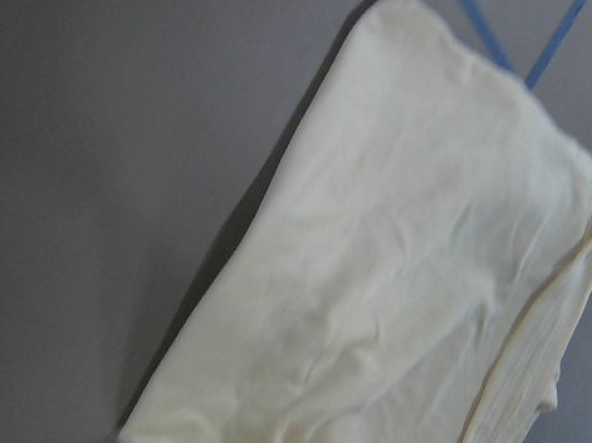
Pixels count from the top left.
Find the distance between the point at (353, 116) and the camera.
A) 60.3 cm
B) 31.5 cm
B
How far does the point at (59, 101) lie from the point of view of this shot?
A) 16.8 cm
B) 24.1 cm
B
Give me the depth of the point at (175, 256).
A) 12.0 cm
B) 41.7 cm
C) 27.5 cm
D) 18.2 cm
C
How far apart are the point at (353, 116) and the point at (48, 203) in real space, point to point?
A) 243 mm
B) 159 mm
B
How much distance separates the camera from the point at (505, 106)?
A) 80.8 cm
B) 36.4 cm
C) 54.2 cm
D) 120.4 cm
B
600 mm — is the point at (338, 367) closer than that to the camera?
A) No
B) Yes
B
